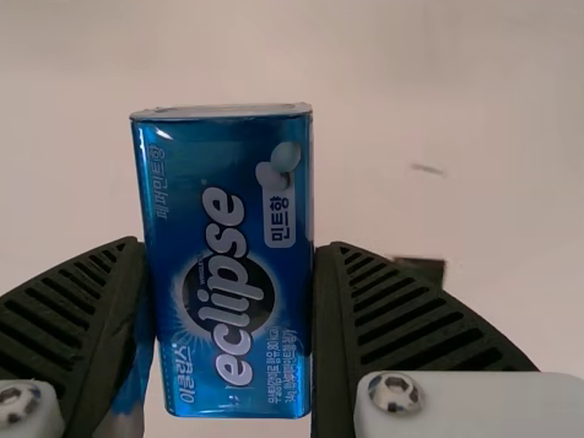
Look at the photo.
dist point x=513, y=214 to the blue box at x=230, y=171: 26.5 centimetres
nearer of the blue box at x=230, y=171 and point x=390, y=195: The blue box at x=230, y=171
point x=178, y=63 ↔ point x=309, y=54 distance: 7.5 centimetres
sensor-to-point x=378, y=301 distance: 9.9 centimetres
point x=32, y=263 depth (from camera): 26.8 centimetres
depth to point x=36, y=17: 24.6 centimetres
